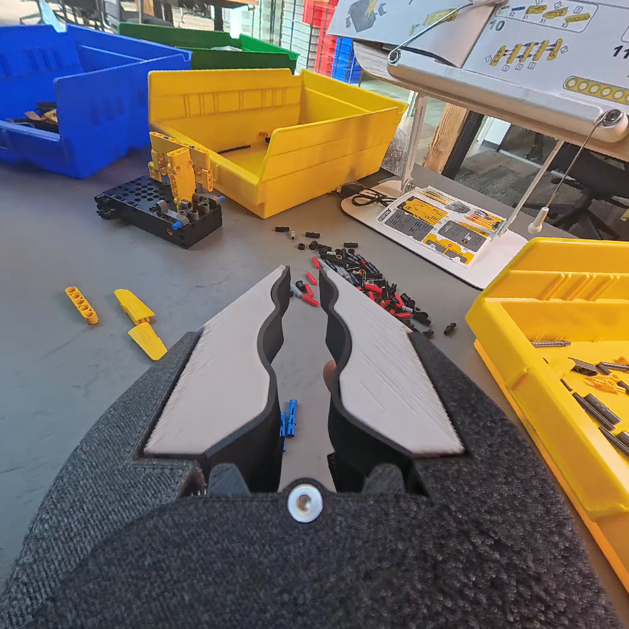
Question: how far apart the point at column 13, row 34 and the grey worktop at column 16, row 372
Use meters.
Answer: 0.517 m.

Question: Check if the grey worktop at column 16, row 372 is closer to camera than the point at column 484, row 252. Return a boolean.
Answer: True

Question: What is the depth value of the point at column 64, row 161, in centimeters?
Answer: 33.1 cm.

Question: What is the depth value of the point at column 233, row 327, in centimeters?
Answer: 9.6 cm.

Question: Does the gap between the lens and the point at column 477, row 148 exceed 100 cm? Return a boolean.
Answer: True

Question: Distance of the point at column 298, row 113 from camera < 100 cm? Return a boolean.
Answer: True

